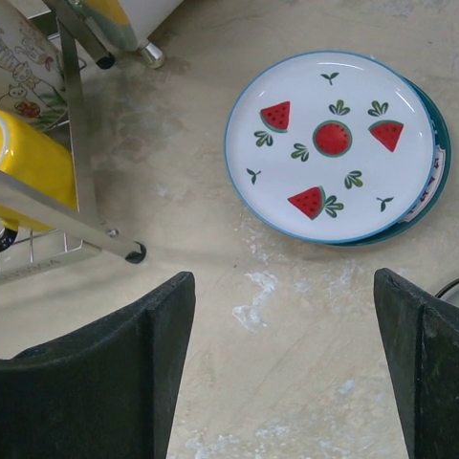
<question>What's the sideways correction so the jaws line up with the yellow cup (centimetres)? Count left as positive.</question>
<answer>21.8</answer>
<question>What's the sideways correction so the jaws line up with the teal plate at (x=443, y=138) (centimetres)? Use signs: + is left.</question>
<answer>-15.5</answer>
<question>Would the yellow cup remain out ahead of the end effector after it moves 10 cm forward? Write 1 for yes and 0 for no.</question>
<answer>1</answer>
<question>if the hand moves 34 cm straight ahead, does it still fall short of the teal plate at (x=443, y=138)
Write 1 for yes and 0 for no.</question>
<answer>0</answer>
